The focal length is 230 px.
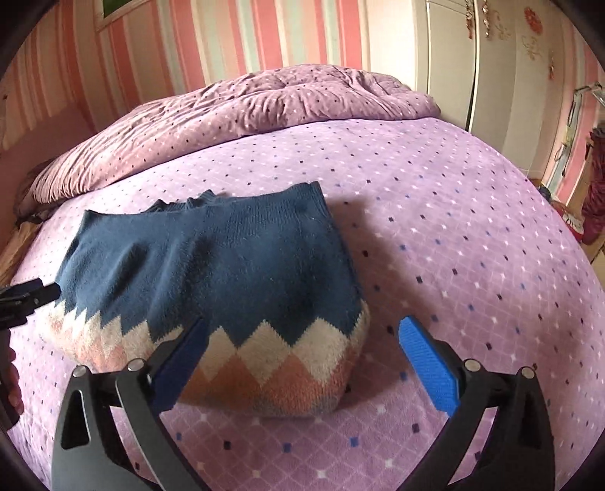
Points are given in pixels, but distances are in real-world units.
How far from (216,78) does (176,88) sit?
0.296 metres

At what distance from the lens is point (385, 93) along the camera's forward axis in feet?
2.233

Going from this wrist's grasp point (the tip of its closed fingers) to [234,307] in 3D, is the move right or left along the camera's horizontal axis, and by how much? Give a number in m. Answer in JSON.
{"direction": "left", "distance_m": 0.062}

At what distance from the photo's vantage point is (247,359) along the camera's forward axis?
0.517 ft

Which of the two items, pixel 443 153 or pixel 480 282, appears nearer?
pixel 480 282

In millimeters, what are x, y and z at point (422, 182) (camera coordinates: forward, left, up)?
(356, -207, 114)

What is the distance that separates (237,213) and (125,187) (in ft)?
1.710

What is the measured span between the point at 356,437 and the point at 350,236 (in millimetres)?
230

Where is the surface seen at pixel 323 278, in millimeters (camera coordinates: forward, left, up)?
(204, -18, -27)

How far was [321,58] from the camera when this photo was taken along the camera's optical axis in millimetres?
1121

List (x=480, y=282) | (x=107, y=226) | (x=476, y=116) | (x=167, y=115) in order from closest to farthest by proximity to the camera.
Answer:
(x=480, y=282)
(x=107, y=226)
(x=167, y=115)
(x=476, y=116)

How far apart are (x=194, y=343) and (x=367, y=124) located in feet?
2.214

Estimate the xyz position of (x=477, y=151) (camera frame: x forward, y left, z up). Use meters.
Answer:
(0.431, -0.446, 0.247)

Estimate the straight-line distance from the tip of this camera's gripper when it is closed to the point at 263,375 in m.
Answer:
0.065

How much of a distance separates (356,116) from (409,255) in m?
0.540

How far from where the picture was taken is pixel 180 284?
22.0 centimetres

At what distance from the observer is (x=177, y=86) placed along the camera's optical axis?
1.116m

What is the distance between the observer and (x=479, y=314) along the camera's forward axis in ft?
0.620

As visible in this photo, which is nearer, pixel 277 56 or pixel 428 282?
pixel 428 282

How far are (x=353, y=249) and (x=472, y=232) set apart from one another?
0.183 m

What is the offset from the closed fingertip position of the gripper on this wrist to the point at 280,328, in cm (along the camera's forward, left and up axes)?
(4.6, 1.9, -2.6)

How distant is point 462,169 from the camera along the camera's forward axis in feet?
1.237

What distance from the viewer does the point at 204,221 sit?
0.960ft

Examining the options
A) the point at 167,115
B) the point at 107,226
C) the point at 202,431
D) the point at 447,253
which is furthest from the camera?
the point at 167,115

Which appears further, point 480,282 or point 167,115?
point 167,115

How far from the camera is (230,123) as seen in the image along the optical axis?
57.9 centimetres

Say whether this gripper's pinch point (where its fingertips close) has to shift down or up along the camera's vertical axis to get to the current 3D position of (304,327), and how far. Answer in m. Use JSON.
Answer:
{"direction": "down", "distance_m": 0.025}
